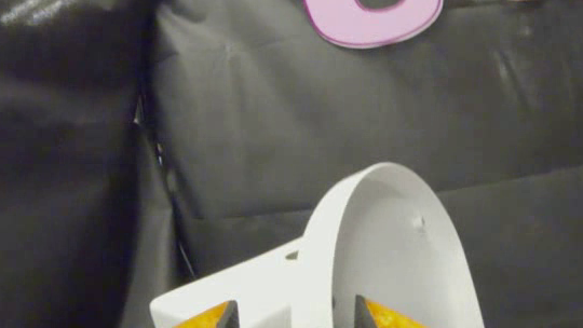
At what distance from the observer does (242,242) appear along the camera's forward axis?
0.69 meters

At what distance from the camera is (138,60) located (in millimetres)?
659

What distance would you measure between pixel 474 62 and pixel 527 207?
1.015ft

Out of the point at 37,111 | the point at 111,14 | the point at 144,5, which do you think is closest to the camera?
the point at 37,111

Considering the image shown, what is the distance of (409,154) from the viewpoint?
1.950 ft

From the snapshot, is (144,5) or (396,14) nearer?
(396,14)

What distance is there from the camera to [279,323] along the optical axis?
0.696 feet

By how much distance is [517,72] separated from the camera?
1.668 ft

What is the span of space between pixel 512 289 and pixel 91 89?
864mm

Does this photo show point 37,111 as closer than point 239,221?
Yes

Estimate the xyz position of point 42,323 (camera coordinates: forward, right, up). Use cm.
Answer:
(31.8, -31.6, -22.7)

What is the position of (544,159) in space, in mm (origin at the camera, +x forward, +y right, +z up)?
(504, 441, 12)

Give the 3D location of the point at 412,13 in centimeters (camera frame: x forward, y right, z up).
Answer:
(56.5, 21.9, 31.7)

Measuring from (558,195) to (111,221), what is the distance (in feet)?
2.51

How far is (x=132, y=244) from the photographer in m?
0.55

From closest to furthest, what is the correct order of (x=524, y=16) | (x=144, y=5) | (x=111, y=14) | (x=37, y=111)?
(x=37, y=111), (x=524, y=16), (x=111, y=14), (x=144, y=5)

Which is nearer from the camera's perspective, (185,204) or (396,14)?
(396,14)

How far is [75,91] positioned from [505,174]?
73.9cm

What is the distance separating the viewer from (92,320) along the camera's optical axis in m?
0.40

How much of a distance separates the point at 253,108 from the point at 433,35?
0.38 meters

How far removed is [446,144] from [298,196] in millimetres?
291

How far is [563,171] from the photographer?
49.1cm

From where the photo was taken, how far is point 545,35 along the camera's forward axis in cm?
47.3
